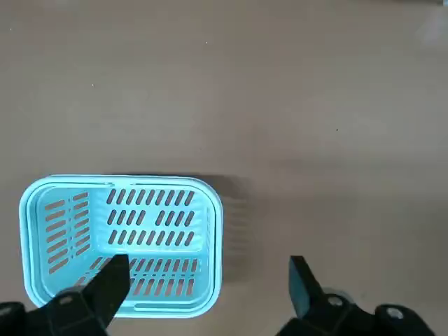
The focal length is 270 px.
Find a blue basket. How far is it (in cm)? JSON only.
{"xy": [126, 241], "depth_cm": 61.9}
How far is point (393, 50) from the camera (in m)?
0.57
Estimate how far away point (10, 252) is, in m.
0.62
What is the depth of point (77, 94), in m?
0.58
